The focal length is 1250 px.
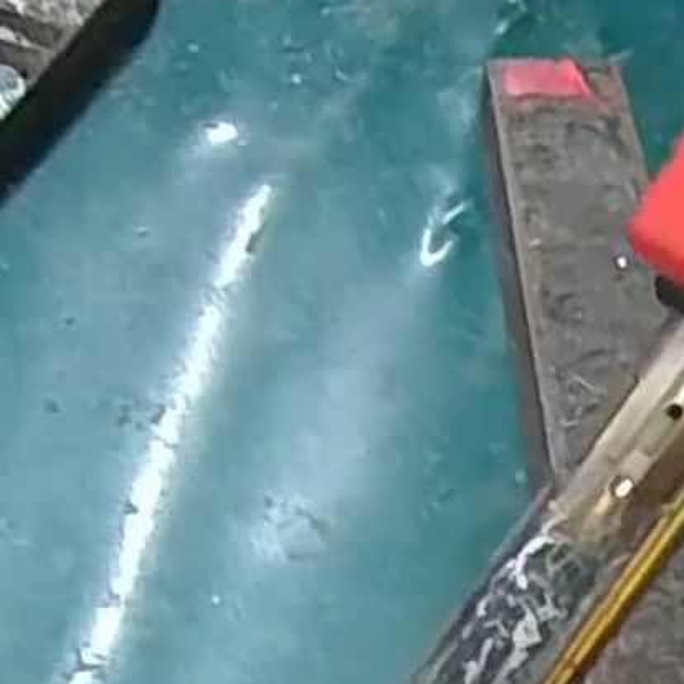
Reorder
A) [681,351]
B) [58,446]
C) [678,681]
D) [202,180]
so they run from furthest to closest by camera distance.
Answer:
[202,180]
[58,446]
[678,681]
[681,351]

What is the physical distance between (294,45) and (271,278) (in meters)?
0.09

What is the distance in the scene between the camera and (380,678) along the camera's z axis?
0.21 m

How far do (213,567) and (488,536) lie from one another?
1.98 inches

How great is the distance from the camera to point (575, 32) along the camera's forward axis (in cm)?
34.8

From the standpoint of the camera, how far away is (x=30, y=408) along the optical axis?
0.24 meters

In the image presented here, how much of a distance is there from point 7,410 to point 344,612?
0.08 metres

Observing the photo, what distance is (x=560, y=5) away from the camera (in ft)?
1.17

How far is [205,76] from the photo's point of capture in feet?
1.07

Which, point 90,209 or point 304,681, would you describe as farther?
point 90,209

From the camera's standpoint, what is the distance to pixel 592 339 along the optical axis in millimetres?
240

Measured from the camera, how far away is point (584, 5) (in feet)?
1.17

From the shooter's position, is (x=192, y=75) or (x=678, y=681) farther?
(x=192, y=75)

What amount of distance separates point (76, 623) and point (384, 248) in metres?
0.12

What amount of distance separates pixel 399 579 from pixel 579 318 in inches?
2.48

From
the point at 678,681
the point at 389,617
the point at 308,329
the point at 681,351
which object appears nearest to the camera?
the point at 681,351

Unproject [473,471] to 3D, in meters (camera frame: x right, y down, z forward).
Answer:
(0.025, 0.025, 0.241)

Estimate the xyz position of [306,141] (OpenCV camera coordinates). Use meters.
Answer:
(-0.009, -0.049, 0.306)

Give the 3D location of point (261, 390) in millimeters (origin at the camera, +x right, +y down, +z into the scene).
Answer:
(-16, 10, 251)

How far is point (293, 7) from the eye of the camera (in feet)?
1.15

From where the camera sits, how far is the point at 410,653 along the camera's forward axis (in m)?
0.21

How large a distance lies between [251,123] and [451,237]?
0.06 m
